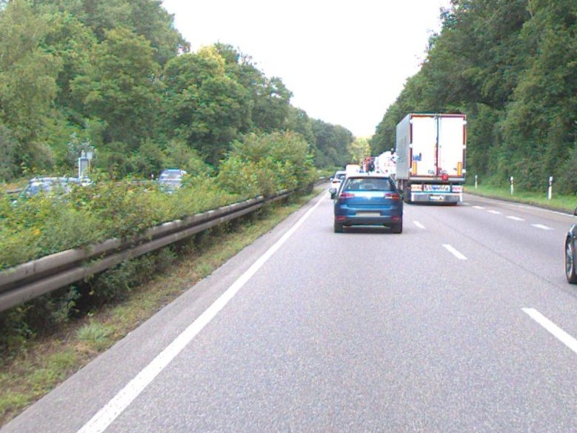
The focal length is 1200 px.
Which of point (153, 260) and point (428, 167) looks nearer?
point (153, 260)

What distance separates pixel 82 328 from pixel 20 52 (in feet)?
228

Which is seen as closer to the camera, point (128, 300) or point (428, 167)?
point (128, 300)

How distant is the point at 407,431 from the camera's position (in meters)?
7.05

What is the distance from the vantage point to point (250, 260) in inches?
785

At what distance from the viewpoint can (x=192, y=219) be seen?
1953 centimetres

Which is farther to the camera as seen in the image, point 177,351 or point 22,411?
point 177,351

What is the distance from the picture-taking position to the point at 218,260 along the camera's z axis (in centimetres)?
1947

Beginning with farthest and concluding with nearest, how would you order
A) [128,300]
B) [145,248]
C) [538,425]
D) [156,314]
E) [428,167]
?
[428,167], [145,248], [128,300], [156,314], [538,425]

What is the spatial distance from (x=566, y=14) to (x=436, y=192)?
53.2 feet

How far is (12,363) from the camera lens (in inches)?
378

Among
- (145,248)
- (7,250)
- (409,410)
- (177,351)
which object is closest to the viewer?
(409,410)

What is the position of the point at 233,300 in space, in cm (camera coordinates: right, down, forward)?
(-63, 93, 1414)

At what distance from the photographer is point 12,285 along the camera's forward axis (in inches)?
374

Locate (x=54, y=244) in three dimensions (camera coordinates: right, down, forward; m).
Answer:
(-2.15, 0.24, 11.26)

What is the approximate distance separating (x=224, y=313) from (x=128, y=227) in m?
1.56

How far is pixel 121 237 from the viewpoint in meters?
13.4

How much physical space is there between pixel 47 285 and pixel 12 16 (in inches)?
2820

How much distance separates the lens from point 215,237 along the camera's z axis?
2444 cm

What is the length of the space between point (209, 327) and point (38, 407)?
3768mm

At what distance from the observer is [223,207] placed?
2394cm

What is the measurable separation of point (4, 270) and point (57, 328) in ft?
10.3

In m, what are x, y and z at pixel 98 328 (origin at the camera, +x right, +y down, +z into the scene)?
(-1.69, 0.95, 10.89)
